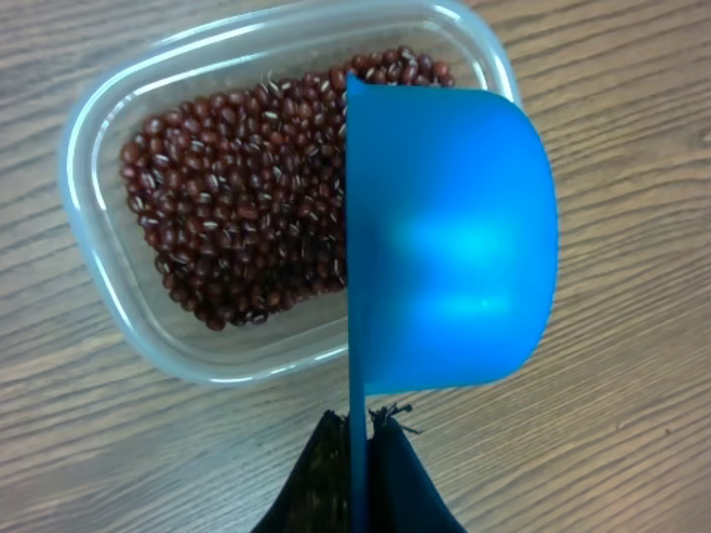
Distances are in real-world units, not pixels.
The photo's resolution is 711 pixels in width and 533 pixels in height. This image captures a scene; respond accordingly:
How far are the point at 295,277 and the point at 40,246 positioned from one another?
114 mm

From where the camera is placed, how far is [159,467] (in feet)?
0.791

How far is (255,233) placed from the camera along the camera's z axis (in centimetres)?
19.2

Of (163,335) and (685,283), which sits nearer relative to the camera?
(163,335)

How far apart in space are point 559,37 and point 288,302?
0.666ft

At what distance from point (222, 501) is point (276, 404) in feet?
0.190

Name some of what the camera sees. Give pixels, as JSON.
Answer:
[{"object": "blue scoop", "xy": [449, 267]}, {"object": "clear plastic tub", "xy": [73, 148]}]

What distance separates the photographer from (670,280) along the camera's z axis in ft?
0.976

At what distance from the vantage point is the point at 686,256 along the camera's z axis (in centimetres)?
29.8

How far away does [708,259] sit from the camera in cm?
30.2

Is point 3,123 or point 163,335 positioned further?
point 3,123

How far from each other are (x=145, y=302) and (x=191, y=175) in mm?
51

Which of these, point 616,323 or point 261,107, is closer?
point 261,107

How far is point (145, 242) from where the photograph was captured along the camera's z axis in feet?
0.588

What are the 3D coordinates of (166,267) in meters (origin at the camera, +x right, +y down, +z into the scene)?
(-0.071, 0.000, 0.184)

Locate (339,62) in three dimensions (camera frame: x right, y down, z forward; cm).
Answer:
(-0.6, -8.0, 18.7)

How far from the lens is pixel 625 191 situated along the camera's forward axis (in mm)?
279

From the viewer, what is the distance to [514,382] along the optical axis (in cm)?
28.2
